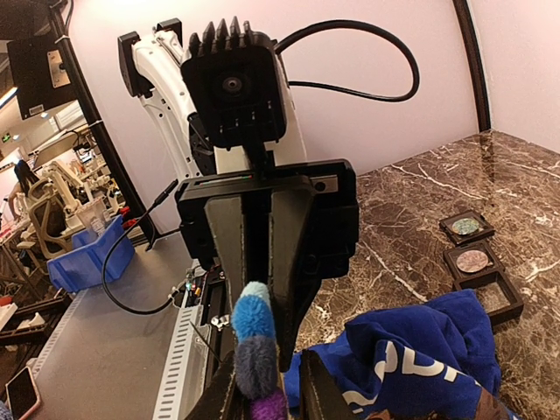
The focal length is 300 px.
The range from the camera to the spot at pixel (108, 281) is 662 millimeters.
The scene depth at the spot at pixel (393, 367) is 151 millimeters.
From the camera's viewpoint, the closer of the spot at pixel (417, 378) and the spot at pixel (352, 15) is the spot at pixel (417, 378).
Of the spot at pixel (456, 347) and the spot at pixel (100, 122), the shallower in depth is the spot at pixel (456, 347).
Measured from the camera, the spot at pixel (436, 188) is 536 millimeters away.
